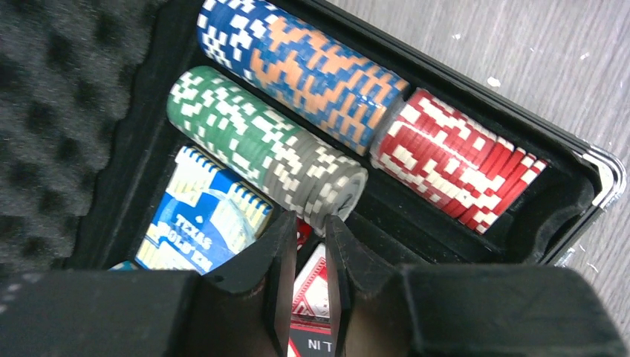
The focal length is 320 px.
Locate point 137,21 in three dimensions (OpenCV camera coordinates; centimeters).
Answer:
(-9.0, -8.0, 16.2)

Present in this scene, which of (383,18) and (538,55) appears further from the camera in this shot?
(383,18)

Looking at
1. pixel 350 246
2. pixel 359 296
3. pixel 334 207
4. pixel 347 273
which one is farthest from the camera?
pixel 334 207

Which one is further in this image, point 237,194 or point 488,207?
point 237,194

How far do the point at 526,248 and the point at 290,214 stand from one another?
9.8 cm

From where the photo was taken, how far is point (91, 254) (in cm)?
20.7

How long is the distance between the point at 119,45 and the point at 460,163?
0.173 m

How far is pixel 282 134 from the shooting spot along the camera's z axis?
15.4 centimetres

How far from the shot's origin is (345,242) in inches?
3.96

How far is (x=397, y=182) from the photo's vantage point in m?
0.166

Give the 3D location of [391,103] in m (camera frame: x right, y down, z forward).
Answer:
(0.032, -0.031, 0.132)

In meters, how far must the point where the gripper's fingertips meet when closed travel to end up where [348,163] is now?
0.032

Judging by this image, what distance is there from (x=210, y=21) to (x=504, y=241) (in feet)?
0.567

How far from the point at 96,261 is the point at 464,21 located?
0.853 ft

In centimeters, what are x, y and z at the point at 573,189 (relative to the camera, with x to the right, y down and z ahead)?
(10.2, 0.4, 12.5)

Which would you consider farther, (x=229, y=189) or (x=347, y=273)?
(x=229, y=189)

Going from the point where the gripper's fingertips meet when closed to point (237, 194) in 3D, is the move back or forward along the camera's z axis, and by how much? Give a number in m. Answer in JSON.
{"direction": "forward", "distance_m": 0.032}

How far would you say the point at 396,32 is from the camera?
0.171 metres

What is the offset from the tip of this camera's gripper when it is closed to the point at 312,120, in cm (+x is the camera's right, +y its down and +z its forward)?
(0.2, -4.6, 0.3)

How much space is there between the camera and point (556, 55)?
0.149 metres

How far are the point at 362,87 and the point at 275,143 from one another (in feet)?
0.156

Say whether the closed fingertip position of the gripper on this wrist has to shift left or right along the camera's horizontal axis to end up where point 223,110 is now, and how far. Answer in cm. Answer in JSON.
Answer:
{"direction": "left", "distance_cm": 4.2}

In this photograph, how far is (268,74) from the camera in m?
0.148

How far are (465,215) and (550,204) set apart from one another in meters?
0.036

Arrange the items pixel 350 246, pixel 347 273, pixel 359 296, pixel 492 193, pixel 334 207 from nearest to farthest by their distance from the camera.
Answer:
pixel 359 296, pixel 347 273, pixel 350 246, pixel 492 193, pixel 334 207

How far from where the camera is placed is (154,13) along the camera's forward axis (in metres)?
0.165

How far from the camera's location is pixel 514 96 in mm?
157
